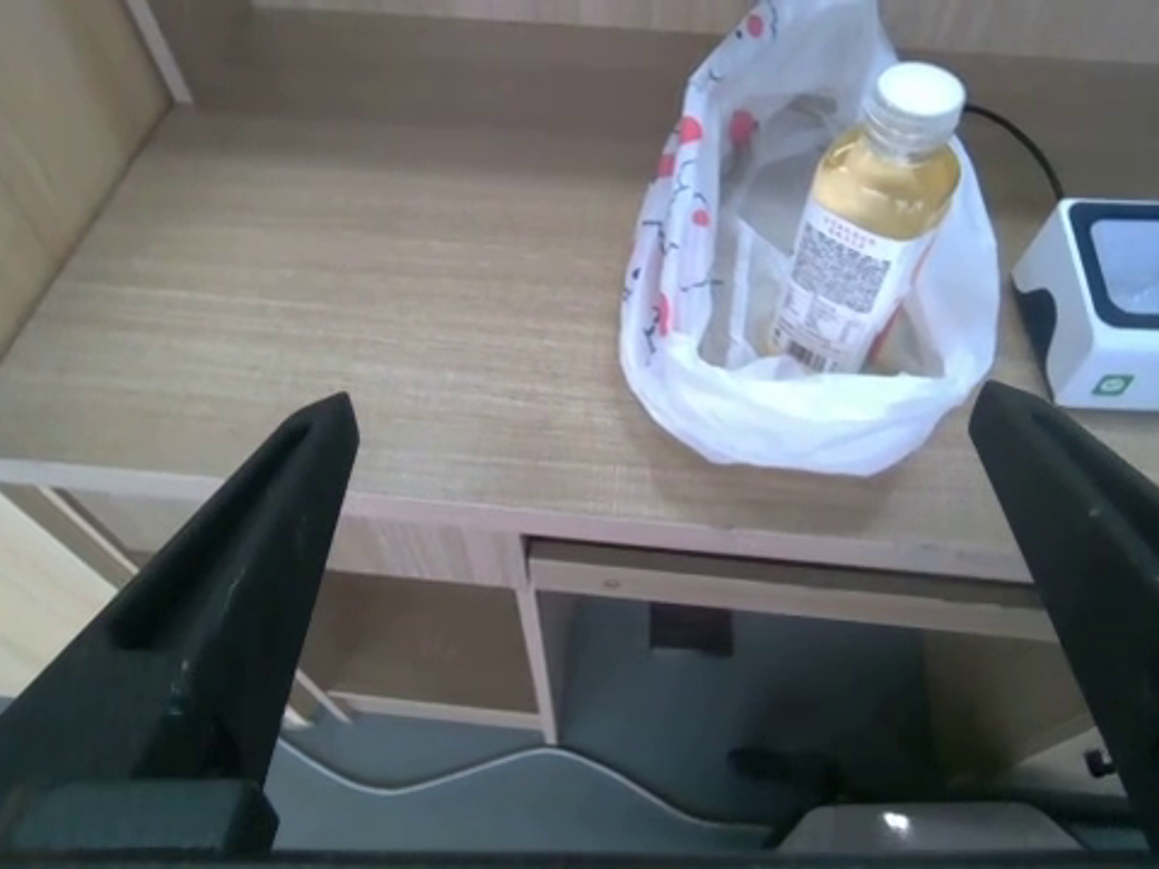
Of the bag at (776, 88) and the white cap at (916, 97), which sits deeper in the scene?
the bag
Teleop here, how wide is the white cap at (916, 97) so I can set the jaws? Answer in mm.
37 millimeters
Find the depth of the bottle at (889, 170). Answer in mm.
344 millimeters
